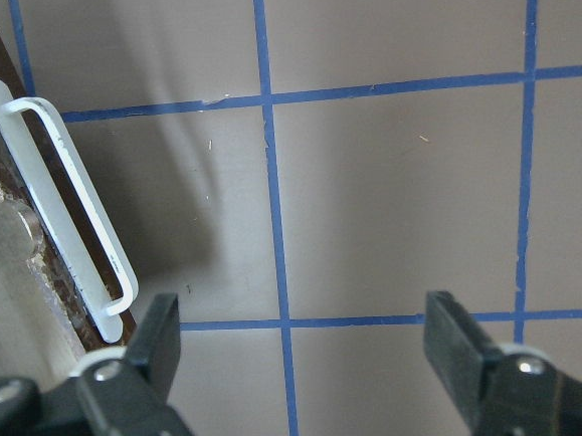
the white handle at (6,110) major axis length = 16.3 centimetres
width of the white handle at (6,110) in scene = 3.8 centimetres
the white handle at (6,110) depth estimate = 31.3 centimetres
